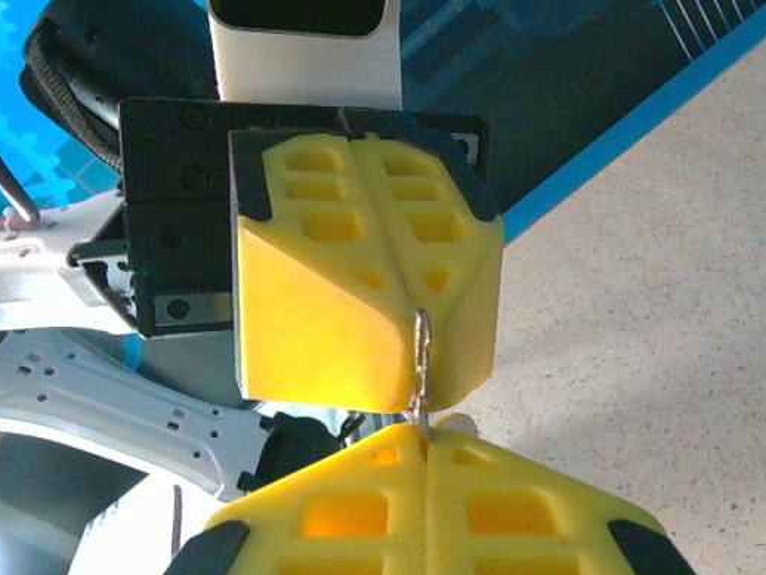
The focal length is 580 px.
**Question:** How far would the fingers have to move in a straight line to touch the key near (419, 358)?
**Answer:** 19 mm away.

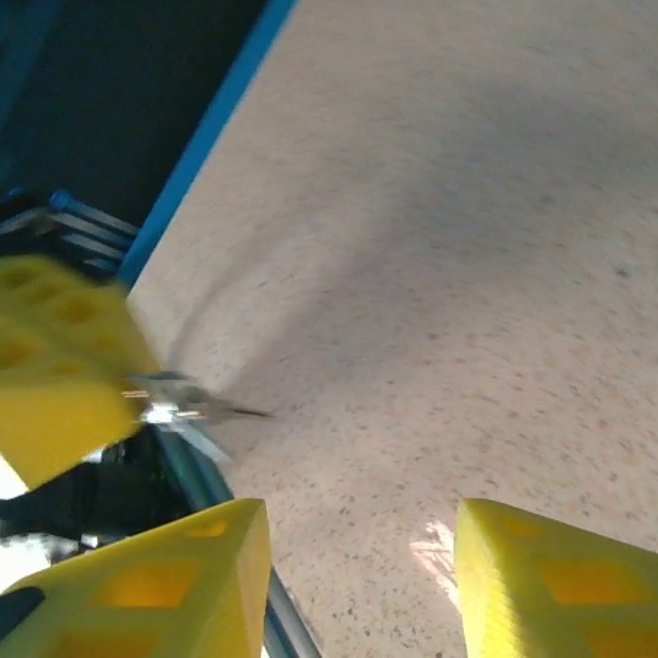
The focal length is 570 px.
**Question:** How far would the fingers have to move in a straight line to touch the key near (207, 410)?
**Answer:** 64 mm away.

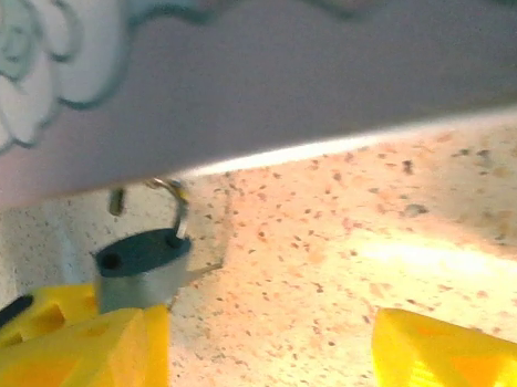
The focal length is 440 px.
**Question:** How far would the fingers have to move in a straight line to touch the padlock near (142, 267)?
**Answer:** 36 mm away.

